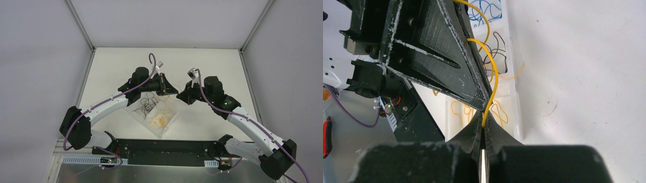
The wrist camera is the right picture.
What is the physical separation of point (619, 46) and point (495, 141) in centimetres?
35.3

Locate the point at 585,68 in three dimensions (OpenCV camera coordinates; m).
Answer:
(0.201, -0.044, 0.316)

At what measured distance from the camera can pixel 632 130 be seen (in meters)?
0.263

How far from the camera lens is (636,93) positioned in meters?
0.274

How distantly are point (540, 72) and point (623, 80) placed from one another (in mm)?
144

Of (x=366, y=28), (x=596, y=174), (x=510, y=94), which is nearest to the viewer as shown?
(x=596, y=174)

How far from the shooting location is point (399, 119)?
1.586ft

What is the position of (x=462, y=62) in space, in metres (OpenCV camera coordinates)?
(-0.015, -0.021, 0.118)

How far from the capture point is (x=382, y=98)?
52.0cm

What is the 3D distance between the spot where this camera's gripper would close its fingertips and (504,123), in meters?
0.213

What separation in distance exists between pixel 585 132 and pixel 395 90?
19.61 inches

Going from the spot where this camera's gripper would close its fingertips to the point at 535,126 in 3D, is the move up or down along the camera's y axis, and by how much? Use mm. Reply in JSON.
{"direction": "down", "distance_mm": 53}

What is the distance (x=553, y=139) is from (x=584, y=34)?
223mm

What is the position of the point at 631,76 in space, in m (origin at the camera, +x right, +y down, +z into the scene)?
(0.261, -0.025, 0.283)

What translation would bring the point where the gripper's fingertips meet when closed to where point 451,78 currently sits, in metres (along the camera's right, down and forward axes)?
(-0.023, -0.027, -0.026)

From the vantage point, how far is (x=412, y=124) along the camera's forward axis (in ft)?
1.519

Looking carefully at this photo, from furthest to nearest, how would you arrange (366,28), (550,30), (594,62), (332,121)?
(332,121) → (550,30) → (594,62) → (366,28)

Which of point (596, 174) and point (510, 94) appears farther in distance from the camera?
point (510, 94)

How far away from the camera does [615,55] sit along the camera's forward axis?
0.301m

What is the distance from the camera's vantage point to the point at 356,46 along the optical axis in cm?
10.6

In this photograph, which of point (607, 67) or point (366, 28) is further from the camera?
point (607, 67)

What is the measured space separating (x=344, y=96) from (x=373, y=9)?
721 mm

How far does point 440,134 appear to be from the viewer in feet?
1.372

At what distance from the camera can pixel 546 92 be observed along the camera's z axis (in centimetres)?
33.5

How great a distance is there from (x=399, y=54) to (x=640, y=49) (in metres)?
0.384

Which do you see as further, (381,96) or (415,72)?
(381,96)

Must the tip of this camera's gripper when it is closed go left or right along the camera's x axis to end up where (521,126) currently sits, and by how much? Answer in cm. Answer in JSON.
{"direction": "right", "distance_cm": 7.9}
